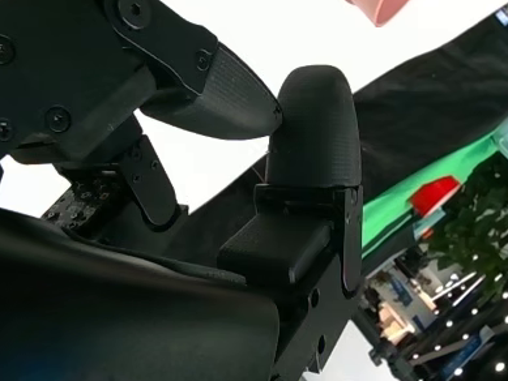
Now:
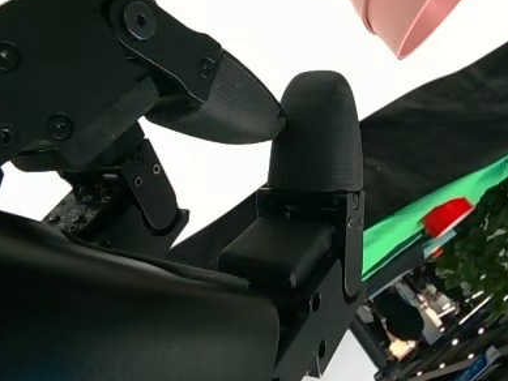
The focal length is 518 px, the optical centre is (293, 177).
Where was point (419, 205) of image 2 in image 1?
[407, 184]
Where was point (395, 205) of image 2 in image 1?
[382, 185]
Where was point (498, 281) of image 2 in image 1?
[489, 261]
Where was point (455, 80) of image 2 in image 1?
[435, 61]
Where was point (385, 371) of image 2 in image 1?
[380, 347]
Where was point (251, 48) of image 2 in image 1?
[229, 26]
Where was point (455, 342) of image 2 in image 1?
[449, 324]
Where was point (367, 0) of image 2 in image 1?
out of view
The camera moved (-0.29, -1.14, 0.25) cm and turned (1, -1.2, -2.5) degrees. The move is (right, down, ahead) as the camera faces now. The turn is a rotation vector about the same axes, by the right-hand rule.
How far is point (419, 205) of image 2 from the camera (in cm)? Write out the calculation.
Same point in image 1: (407, 184)
Lens distortion: small
With the camera's turn undone = (407, 184) rotated by (-1, 1.2, 2.5) degrees = (418, 198)
Disparity in y = 198 − 205 = -7 px, too small to triangulate
Depth ≈ 87.1 cm
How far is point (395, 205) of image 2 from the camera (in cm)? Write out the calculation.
Same point in image 1: (382, 185)
Lens distortion: small
With the camera's turn undone = (382, 185) rotated by (-1, 1.2, 2.5) degrees = (393, 198)
Disparity in y = 198 − 205 = -7 px, too small to triangulate
Depth ≈ 84.6 cm
